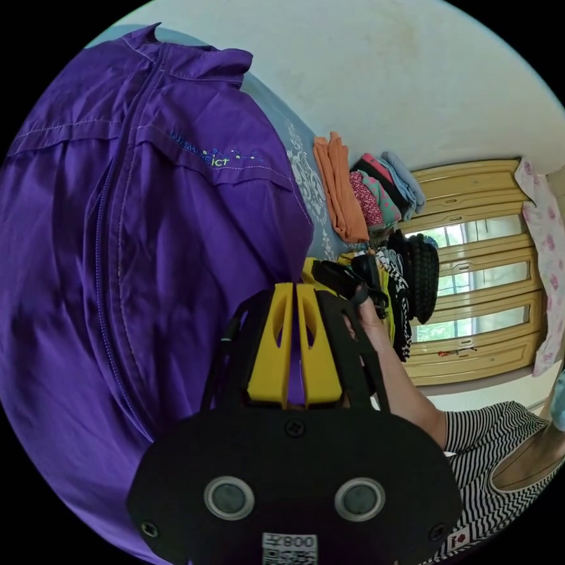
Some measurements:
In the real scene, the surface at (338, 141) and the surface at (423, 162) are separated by 103cm, point to point.
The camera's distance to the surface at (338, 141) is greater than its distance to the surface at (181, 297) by 42cm.
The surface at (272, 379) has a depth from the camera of 7cm.
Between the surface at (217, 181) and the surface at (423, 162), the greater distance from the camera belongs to the surface at (423, 162).
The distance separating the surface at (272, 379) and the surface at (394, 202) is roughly 121cm.
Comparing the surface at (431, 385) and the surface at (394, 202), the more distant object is the surface at (431, 385).
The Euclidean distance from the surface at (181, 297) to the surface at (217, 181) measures 14cm.
